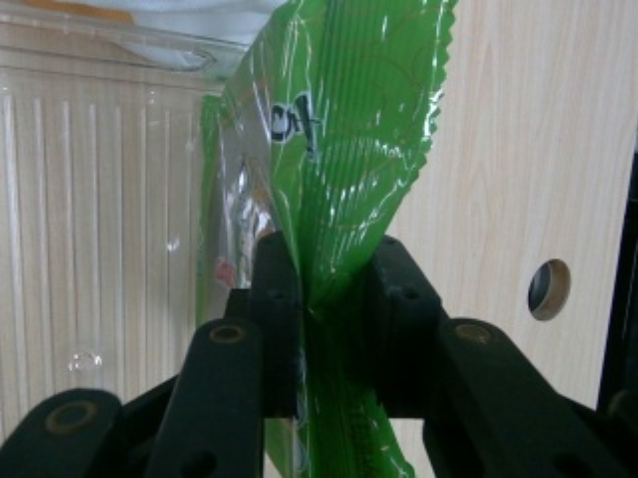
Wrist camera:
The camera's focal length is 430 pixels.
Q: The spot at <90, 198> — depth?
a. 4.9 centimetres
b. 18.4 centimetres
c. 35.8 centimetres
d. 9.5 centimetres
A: b
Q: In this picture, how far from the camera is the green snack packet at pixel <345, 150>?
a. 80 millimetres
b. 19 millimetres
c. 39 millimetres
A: a
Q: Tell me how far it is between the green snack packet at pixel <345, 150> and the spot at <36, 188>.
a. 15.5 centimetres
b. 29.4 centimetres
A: a
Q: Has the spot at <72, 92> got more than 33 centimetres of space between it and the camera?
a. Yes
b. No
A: b
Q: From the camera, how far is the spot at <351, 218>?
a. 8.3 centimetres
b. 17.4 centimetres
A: a
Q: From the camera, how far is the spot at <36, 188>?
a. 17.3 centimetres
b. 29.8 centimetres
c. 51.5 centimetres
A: a
